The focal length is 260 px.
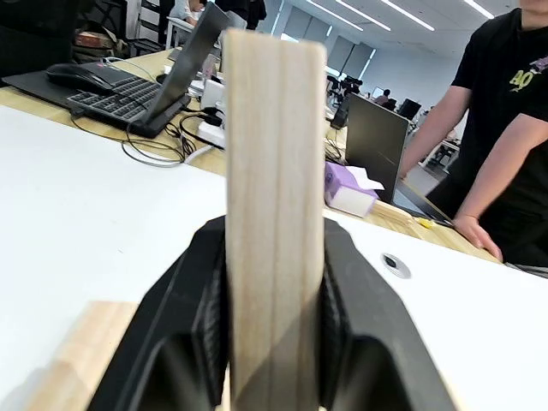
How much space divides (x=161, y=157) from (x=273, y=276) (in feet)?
1.55

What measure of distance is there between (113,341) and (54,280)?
9.3 cm

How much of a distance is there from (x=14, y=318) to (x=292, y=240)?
25.0 centimetres

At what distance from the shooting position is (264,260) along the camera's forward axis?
0.06m

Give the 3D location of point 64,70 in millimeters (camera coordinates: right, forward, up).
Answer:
(-429, 529, 293)

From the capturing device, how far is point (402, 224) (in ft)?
2.24

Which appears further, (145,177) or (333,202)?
(333,202)

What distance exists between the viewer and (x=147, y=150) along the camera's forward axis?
18.86 inches

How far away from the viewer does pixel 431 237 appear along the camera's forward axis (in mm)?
711

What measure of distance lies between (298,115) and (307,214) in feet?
0.08

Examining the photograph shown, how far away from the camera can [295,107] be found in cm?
6.2

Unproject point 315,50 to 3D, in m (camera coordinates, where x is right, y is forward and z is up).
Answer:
(0.010, 0.061, 0.038)

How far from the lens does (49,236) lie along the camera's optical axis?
26.0 cm

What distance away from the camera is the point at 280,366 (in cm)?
6.3

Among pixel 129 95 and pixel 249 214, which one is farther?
pixel 129 95

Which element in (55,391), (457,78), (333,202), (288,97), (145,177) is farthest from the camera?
(457,78)

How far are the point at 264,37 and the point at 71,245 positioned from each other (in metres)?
0.29

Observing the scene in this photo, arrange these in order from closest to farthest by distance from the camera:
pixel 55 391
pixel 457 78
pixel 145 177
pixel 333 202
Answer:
pixel 55 391 → pixel 145 177 → pixel 333 202 → pixel 457 78

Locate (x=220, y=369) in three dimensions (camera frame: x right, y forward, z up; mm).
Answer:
(-13, 62, -37)

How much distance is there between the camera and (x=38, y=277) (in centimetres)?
22.4

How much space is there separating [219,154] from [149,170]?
202mm

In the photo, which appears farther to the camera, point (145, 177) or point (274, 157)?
point (145, 177)

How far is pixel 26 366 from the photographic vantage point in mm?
174
